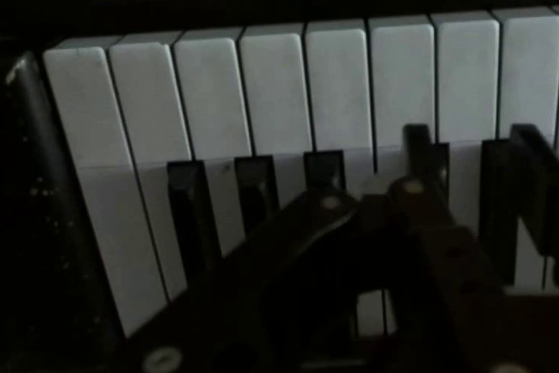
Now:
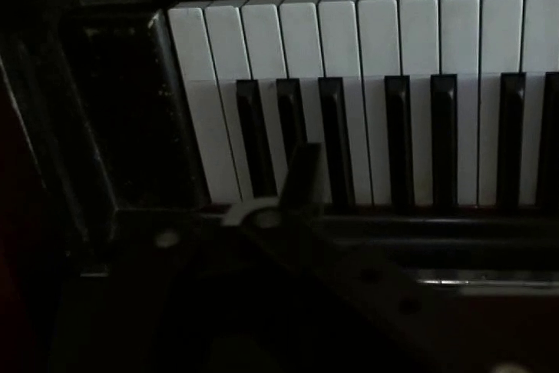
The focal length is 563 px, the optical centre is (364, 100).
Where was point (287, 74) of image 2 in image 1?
[253, 149]
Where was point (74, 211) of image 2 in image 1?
out of view
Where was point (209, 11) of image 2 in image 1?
[117, 51]
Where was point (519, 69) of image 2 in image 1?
out of view
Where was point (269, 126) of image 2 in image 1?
[223, 233]
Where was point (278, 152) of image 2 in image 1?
hidden
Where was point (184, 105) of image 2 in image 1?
[79, 208]
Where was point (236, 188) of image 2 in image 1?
hidden
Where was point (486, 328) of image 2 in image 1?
on the gripper
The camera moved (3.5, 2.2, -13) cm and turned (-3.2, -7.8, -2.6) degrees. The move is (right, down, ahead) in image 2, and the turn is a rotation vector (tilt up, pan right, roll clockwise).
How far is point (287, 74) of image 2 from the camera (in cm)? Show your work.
In image 1: (253, 149)
Lens distortion: small
Without the rotation = (253, 149) rotated by (3.2, 7.8, 2.6) degrees = (330, 114)
Parallax in x = 330 - 287 = 43 px
Pixels from centre = 330 - 364 = -34 px
Depth = (focal length * move right - pixels from centre * move ahead) / parallax = (563 * 3.5 - (-34) * (-13)) / 43 = (1970.5 - 442) / 43 = 1528.5 / 43 = 35.5 cm
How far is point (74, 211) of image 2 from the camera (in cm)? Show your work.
In image 1: out of view, so can't triangulate
Depth: about 35.9 cm
